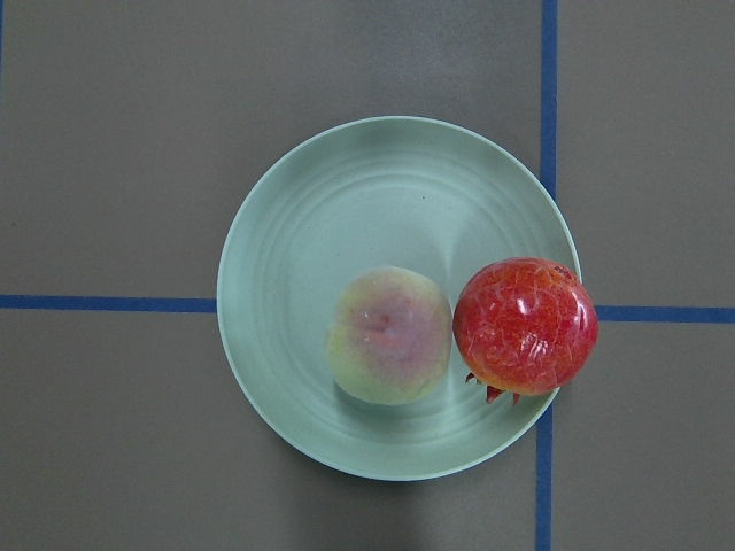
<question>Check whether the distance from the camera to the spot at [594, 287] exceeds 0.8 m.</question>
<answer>no</answer>
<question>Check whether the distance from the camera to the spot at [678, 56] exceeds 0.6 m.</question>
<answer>no</answer>
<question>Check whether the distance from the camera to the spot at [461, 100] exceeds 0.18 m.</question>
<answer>yes</answer>
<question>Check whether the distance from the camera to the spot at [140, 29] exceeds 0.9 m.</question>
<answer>no</answer>
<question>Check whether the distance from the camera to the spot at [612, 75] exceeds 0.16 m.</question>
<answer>yes</answer>
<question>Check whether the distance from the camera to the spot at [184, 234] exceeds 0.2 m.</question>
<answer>yes</answer>
